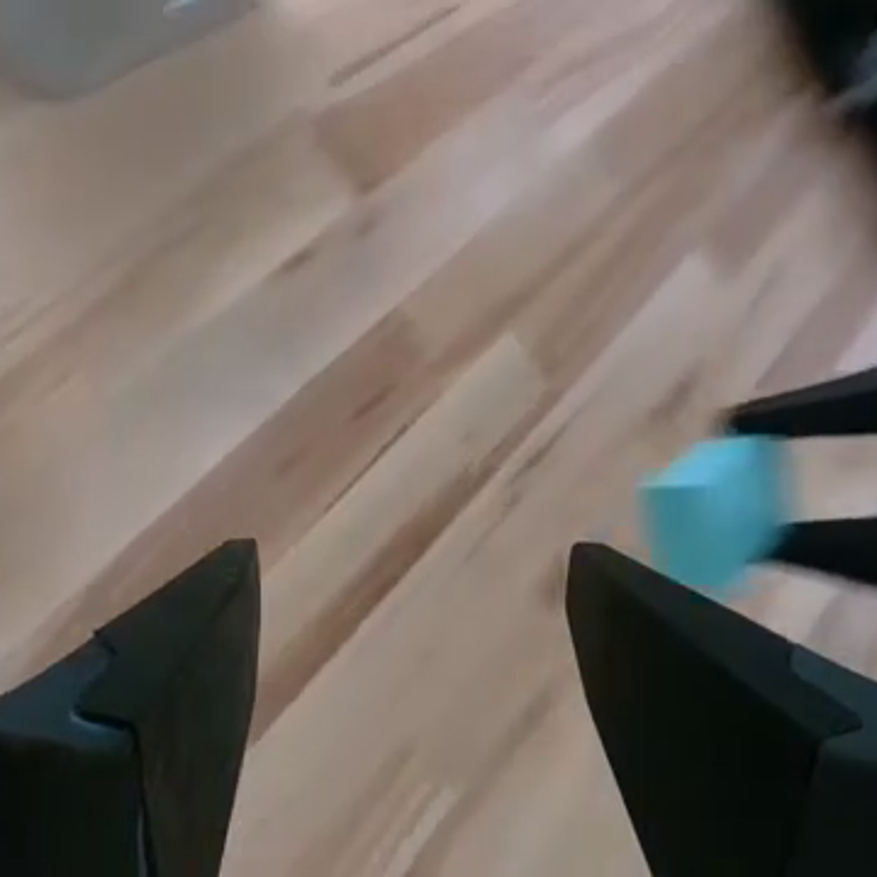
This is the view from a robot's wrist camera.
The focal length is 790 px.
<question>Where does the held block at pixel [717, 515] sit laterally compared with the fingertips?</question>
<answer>right 7 centimeters</answer>
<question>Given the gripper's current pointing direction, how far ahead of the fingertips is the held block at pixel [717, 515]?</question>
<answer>around 7 centimeters</answer>
